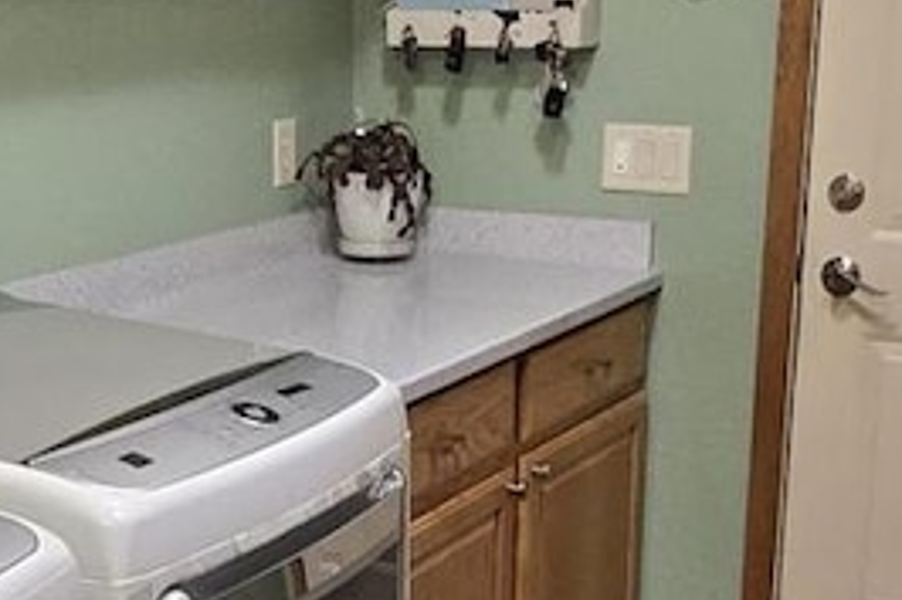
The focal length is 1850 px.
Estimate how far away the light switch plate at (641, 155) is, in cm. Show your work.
Opposite edges: (601, 159), (692, 159)
Physical span ≈ 16.2 cm
Span in pixels = 692 - 601 = 91 px
Depth = focal length × physical span / span in pixels = 1850 × 16.2 / 91 = 329.3 cm
